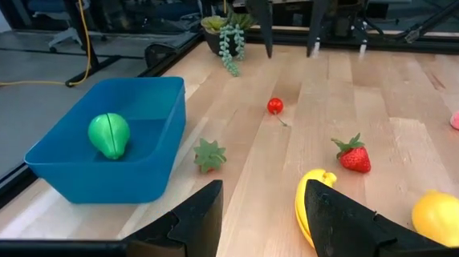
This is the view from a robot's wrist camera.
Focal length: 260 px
The depth of the leafy green sprig is 22 in.
From the look of it, the green pepper is 12 in from the camera.
The true width of the green pepper is 2 in.
